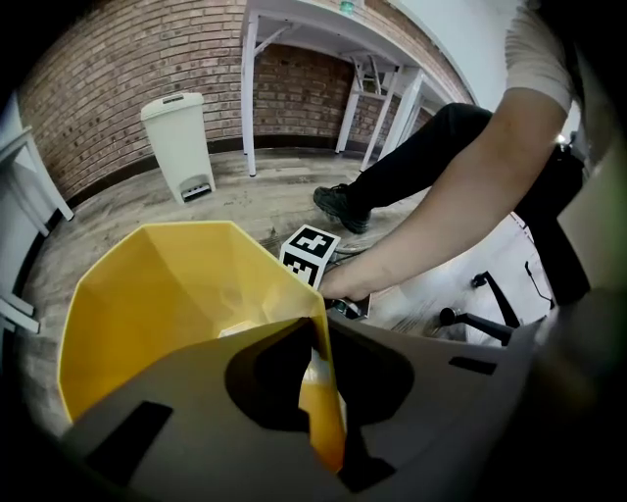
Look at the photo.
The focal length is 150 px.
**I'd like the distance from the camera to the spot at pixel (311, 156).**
Somewhere near 96.6 centimetres.

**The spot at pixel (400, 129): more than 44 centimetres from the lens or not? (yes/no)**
yes

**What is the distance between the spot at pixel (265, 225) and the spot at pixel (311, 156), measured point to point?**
Straight line: 75.9 centimetres.

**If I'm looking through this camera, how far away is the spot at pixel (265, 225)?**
It's roughly 49.7 centimetres from the lens.

